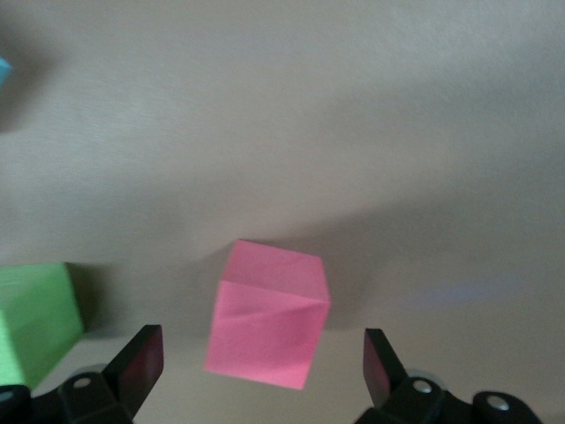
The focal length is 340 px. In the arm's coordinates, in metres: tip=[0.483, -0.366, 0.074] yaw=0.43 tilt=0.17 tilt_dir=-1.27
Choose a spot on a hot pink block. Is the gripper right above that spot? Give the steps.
Hot pink block: at (268, 315)
Going straight down, the gripper lands at: (267, 320)
Gap right in the picture: about 0.001 m
Gap up in the picture: about 0.003 m
Picture right, in the arm's axes = (cos(yaw), sin(yaw)) = (cos(0.43), sin(0.43)) = (0.909, 0.417)
Picture up, in the arm's axes = (-sin(yaw), cos(yaw)) = (-0.417, 0.909)
Move = gap right * picture right + gap up * picture up = 0.001 * (0.909, 0.417) + 0.003 * (-0.417, 0.909) = (0.000, 0.003) m
Target = tip + move = (0.483, -0.366) + (0.000, 0.003) = (0.483, -0.363) m
Length of the move = sqrt(0.000^2 + 0.003^2) = 0.003 m
Lined up (within 0.02 m)? 0.003 < 0.02, so yes
